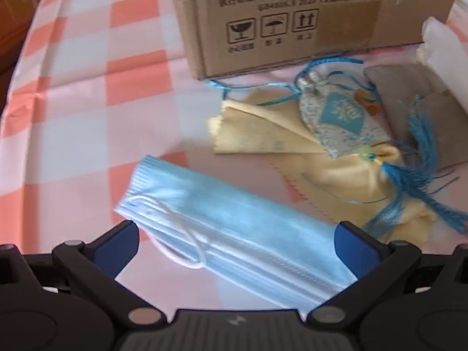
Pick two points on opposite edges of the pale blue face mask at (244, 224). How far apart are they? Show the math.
Physical span ≈ 5.1 cm
Opposite edges: (223, 278), (257, 195)
Apparent span = √((257 − 223)² + (278 − 195)²) = 90 px
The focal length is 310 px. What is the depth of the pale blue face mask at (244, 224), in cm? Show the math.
Depth = focal length × physical span ÷ apparent span = 310 × 5.1 ÷ 90 = 17.6 cm
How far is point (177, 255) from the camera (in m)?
0.170
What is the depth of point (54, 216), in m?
0.182
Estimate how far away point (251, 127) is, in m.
0.206
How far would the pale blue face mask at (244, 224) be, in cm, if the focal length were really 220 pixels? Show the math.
Depth = focal length × physical span ÷ apparent span = 220 × 5.1 ÷ 90 = 12.5 cm
